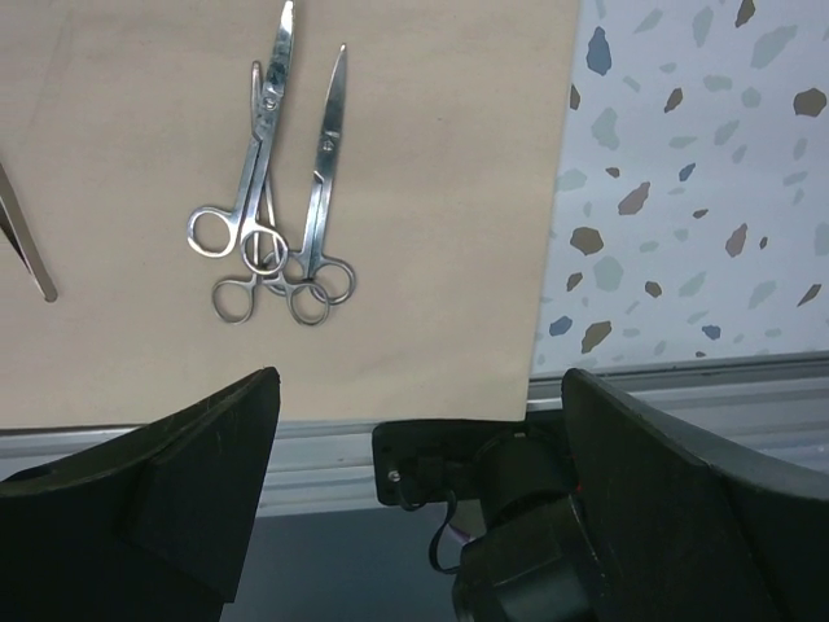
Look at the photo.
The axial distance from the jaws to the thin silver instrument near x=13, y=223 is 5.0 inches.
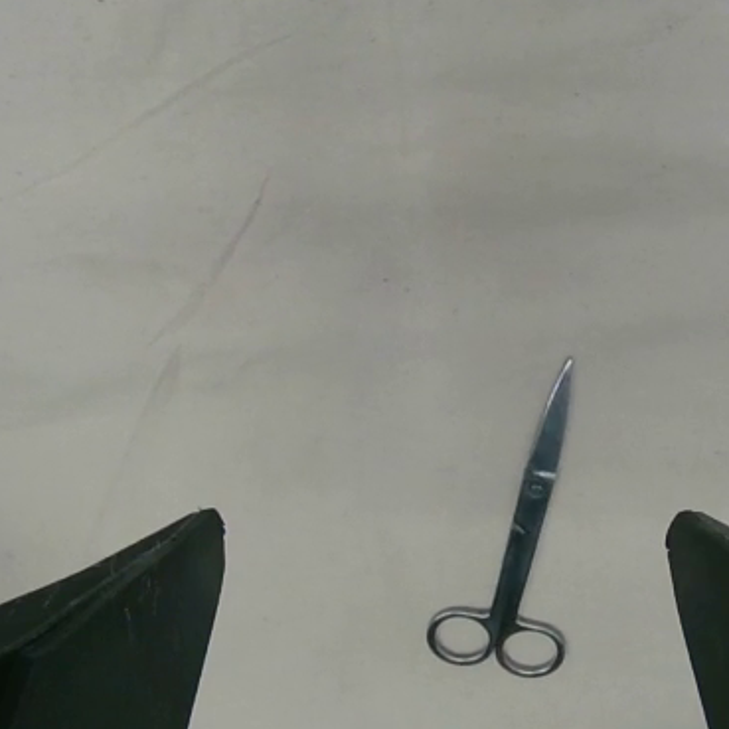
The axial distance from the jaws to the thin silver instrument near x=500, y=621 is 2.0 inches.
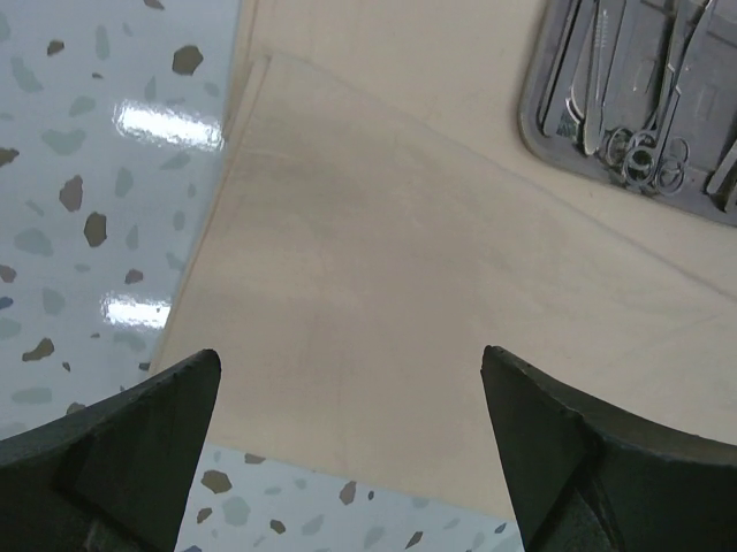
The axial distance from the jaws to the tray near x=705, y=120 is 9.2 inches.
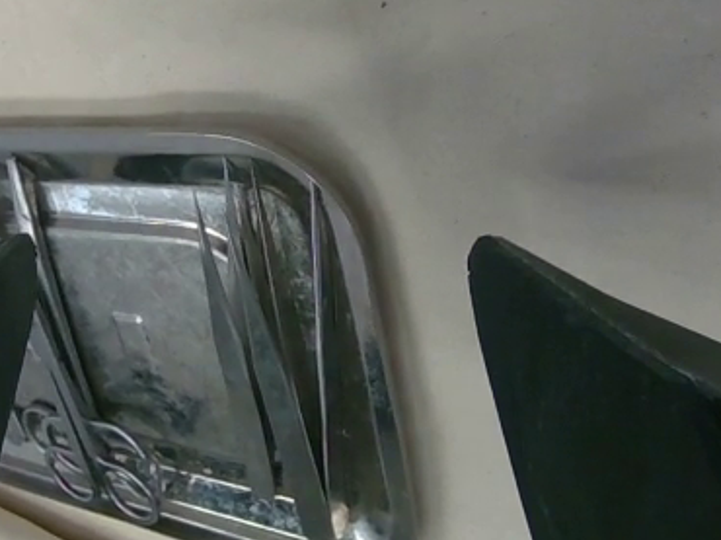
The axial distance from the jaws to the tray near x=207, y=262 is 1.5 inches.
